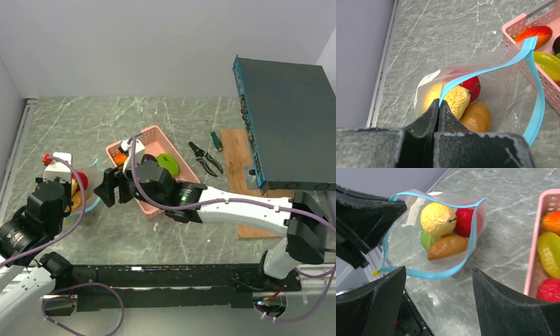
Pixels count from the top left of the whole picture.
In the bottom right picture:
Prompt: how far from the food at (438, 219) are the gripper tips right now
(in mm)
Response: Approximately 151 millimeters

